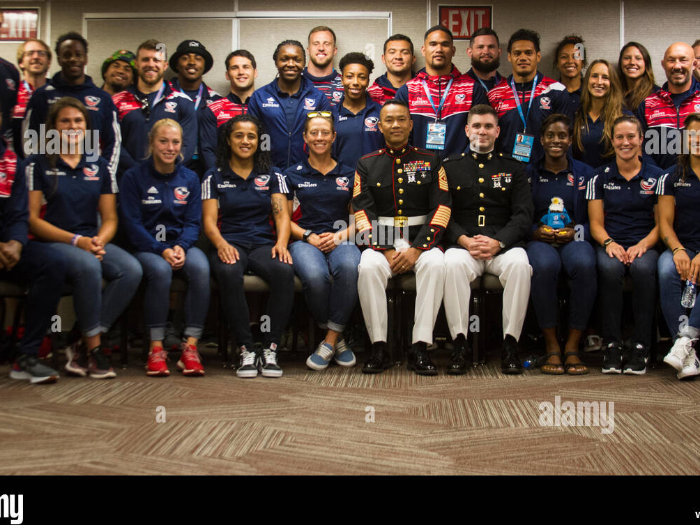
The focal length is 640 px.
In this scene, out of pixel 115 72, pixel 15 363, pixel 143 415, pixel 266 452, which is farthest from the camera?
pixel 115 72

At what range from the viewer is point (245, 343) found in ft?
10.7

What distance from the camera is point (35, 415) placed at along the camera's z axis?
246 cm

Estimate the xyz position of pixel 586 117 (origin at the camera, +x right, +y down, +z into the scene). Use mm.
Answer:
(1451, -891, 3895)

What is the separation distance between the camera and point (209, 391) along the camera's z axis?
286 cm

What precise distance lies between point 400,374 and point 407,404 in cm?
59

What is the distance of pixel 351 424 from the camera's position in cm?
233

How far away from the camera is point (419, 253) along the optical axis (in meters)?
3.35

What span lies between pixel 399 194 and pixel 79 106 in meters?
1.71

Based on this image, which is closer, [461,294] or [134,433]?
[134,433]

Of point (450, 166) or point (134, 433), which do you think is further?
point (450, 166)

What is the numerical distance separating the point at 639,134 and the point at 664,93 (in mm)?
677

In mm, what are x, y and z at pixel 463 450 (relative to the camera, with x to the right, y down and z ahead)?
(370, 608, 2061)

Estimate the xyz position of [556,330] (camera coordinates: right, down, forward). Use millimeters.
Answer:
(1068, 351, 3285)

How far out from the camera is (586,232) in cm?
351

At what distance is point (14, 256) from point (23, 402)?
0.74 metres

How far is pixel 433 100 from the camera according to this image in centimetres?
393

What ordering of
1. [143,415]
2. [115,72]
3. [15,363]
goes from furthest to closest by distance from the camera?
[115,72], [15,363], [143,415]

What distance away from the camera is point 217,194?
354 centimetres

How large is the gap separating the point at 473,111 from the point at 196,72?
187 cm

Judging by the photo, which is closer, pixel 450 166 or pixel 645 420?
pixel 645 420

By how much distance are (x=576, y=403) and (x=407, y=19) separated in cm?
301

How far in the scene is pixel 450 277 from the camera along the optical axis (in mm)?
3254
